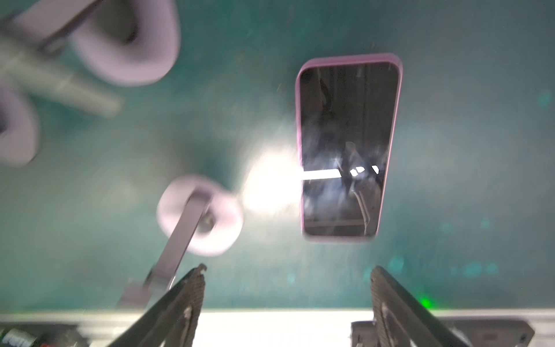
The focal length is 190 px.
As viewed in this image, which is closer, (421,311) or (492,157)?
(421,311)

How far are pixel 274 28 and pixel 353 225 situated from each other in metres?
0.168

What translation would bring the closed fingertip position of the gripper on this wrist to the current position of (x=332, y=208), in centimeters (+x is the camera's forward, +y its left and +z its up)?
(8.8, -4.3, 1.5)

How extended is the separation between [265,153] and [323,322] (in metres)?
0.219

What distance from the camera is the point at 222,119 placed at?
159 millimetres

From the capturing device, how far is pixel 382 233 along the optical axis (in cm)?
19.0

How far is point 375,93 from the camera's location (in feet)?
0.463

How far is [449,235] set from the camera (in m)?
0.185

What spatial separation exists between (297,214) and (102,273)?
0.844ft

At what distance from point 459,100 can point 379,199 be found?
91 millimetres

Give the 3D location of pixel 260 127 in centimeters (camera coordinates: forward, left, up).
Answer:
(16.0, 2.3, 3.1)

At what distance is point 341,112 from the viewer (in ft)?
0.486

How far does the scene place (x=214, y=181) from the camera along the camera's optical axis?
0.595 ft

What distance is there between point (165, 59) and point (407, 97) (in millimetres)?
182

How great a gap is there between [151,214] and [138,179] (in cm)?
3.8

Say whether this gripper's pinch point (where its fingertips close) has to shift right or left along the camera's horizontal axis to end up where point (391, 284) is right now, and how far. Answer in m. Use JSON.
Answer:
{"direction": "right", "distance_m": 0.043}

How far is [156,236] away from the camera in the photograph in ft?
0.693

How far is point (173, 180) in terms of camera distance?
184 mm

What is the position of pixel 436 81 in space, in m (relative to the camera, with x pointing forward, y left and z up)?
(0.139, -0.106, 0.058)

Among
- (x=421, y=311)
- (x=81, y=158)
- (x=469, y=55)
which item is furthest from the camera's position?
(x=81, y=158)

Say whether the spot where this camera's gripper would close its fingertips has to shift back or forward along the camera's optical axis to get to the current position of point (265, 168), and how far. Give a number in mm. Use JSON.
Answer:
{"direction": "forward", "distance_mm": 79}

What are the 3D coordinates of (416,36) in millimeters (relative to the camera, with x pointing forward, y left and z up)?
(130, -86, 82)

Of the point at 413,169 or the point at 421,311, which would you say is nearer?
the point at 421,311

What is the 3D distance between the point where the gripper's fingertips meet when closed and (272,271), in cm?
13.9

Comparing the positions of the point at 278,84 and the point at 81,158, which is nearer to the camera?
the point at 278,84

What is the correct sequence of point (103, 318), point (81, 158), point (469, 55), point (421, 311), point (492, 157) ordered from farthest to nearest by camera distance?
point (103, 318) > point (81, 158) > point (492, 157) > point (469, 55) > point (421, 311)

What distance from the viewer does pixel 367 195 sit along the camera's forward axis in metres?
0.175
